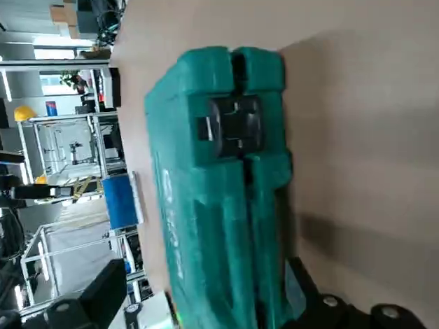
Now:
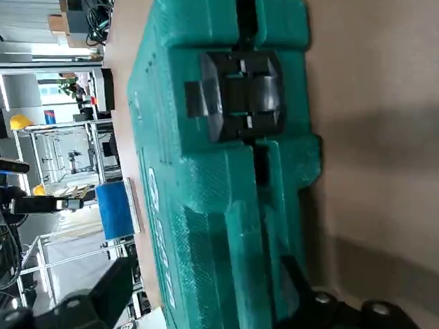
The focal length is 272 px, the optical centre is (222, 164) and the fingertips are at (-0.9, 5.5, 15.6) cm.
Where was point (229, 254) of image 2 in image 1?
[225, 233]
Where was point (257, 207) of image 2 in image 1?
[244, 201]
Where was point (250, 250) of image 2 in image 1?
[239, 229]
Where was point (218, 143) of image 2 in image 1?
[219, 158]
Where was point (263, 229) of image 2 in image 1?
[249, 216]
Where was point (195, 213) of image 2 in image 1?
[202, 204]
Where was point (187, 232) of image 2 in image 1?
[195, 217]
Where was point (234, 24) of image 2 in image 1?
[231, 80]
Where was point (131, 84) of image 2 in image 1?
[149, 101]
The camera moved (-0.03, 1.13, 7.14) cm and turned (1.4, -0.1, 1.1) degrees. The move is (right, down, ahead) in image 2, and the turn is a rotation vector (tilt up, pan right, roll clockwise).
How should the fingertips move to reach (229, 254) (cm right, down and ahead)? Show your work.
In image 1: (225, 233)
Lens distortion: small
Corrected for the turn = (225, 233) rotated by (-1.4, 0.1, -1.1) degrees = (227, 240)
Parallax in y = 240 - 254 = -14 px
Pixels from centre = 240 - 164 = 76 px
Depth = (focal length * move down - pixels from centre * move ahead) / parallax = (272 * 1.13 - 76 * 7.14) / (-14) = (307.36 - 542.64) / (-14) = -235.28 / (-14) = 16.8 cm
Right of the camera = (x - centre x) * depth / focal length = (229 - 222) * 16.8 / 272 = 0.4 cm
Down from the camera = (y - centre y) * depth / focal length = (254 - 164) * 16.8 / 272 = 5.6 cm
Offset = (right, down, depth) - fingertips = (0.4, 5.6, 16.8) - (-0.9, 5.5, 15.6) = (1.3, 0.1, 1.2) cm
Between the fingers? maybe
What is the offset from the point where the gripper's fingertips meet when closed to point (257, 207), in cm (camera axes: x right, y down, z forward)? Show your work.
In image 1: (244, 201)
Lens distortion: small
Corrected for the turn = (244, 201) rotated by (-1.4, 0.1, -1.1) degrees = (245, 207)
Parallax in x = 245 - 257 = -12 px
Pixels from centre = 245 - 222 = 23 px
Depth = (focal length * move right - pixels from centre * move ahead) / parallax = (272 * (-0.03) - 23 * 7.14) / (-12) = (-8.16 - 164.22) / (-12) = -172.38 / (-12) = 14.4 cm
Right of the camera = (x - centre x) * depth / focal length = (257 - 222) * 14.4 / 272 = 1.9 cm
Down from the camera = (y - centre y) * depth / focal length = (207 - 164) * 14.4 / 272 = 2.3 cm
Offset = (right, down, depth) - fingertips = (1.9, 2.3, 14.4) - (-0.9, 5.5, 15.6) = (2.8, -3.2, -1.2) cm
Between the fingers? no
